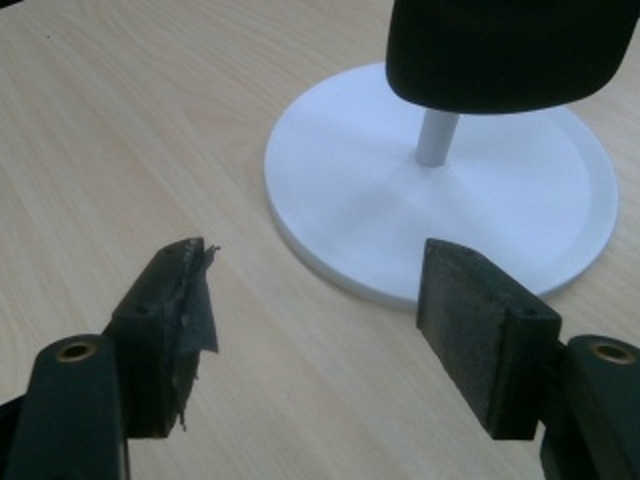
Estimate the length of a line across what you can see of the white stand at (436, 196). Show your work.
True size ≈ 19.9 cm
Endpoints: (267, 157), (608, 237)
Apparent size = √((608 − 267)² + (237 − 157)²) = 350 px
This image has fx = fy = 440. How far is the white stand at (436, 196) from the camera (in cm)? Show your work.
Distance from the camera = focal length × true size ÷ apparent size = 440 × 19.9 ÷ 350 = 25.0 cm
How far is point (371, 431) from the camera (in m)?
0.194
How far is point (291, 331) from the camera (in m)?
0.225
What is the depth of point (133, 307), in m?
0.072
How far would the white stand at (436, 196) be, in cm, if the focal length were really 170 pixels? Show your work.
Distance from the camera = focal length × true size ÷ apparent size = 170 × 19.9 ÷ 350 = 9.7 cm
